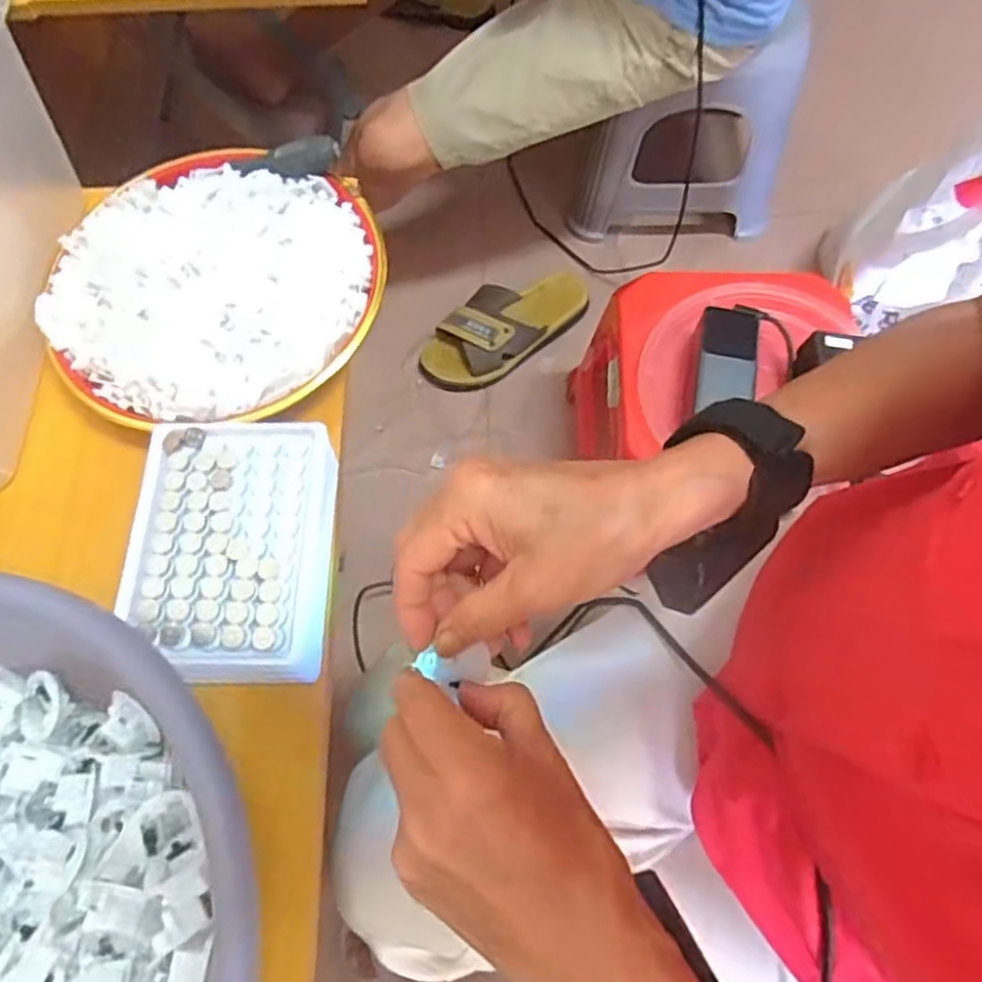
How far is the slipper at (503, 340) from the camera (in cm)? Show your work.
Opposite edges: (427, 380), (571, 273)
Actual size across the view: about 26.3 cm
Size in pixels = sqrt((571 - 427)^2 + (380 - 273)^2) = 179 px
Focal length: about 710 px
Distance = focal length * actual size / size in pixels = 710 * 26.3 / 179 = 104.3 cm
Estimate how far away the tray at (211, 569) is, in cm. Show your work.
Opposite edges: (224, 423), (224, 685)
Actual size across the view: about 14.2 cm
Size in pixels = 685 - 423 = 262 px
Distance = focal length * actual size / size in pixels = 710 * 14.2 / 262 = 38.5 cm
